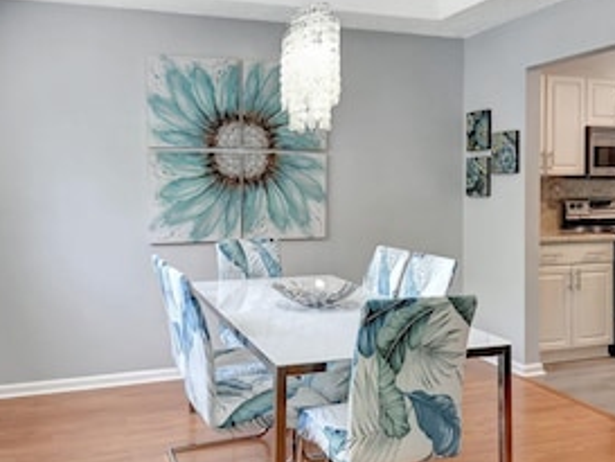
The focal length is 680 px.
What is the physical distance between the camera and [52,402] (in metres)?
4.09

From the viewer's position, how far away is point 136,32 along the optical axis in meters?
4.31

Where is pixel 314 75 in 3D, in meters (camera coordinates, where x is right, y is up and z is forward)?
(0.04, 0.70, 3.06)

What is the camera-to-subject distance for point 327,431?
7.30 feet

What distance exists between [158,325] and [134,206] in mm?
783

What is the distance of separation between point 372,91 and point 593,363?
2562 mm

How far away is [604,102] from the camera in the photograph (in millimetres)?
5109

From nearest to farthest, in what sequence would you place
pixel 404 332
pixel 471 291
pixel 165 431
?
1. pixel 404 332
2. pixel 165 431
3. pixel 471 291

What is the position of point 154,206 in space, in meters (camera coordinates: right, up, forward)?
(-0.96, 0.16, 4.37)

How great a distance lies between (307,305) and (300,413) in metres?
0.60

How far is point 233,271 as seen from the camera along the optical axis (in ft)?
13.1

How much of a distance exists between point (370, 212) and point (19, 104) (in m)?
2.38

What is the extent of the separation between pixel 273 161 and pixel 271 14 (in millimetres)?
944

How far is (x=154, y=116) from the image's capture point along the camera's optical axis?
4.33 m

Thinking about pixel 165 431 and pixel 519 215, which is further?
pixel 519 215

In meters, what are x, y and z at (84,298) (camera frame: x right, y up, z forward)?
(-1.38, -0.42, 4.30)

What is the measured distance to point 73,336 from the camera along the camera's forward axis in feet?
14.1

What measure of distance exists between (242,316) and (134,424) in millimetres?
1315

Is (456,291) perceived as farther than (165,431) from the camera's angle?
Yes

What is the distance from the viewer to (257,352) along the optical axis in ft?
7.32

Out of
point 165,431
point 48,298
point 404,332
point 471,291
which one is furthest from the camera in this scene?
point 471,291

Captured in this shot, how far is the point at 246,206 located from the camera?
454 centimetres
